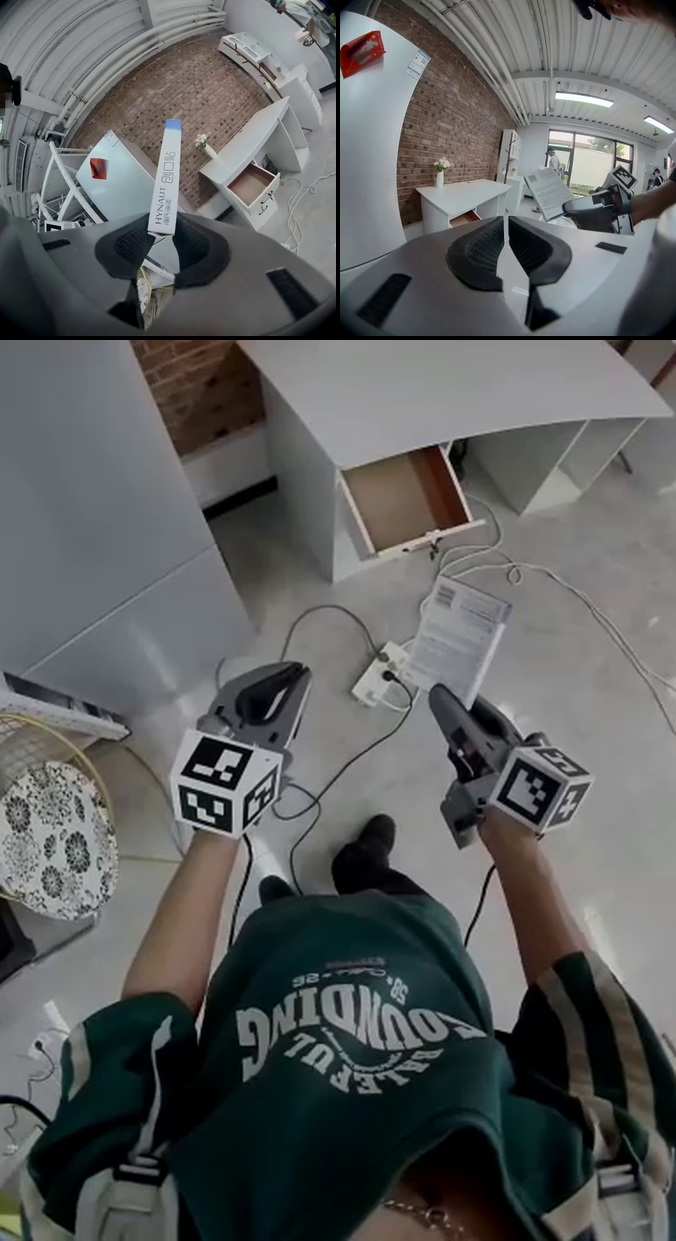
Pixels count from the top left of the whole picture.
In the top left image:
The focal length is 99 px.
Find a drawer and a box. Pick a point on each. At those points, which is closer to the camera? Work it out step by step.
Drawer: pixel (253, 186), depth: about 61.1 cm
Box: pixel (166, 177), depth: about 10.0 cm
Depths: 10.0 < 61.1
Closer to the camera: box
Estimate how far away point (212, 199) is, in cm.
116.7
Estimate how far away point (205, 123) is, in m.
1.127
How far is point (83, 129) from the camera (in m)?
1.269
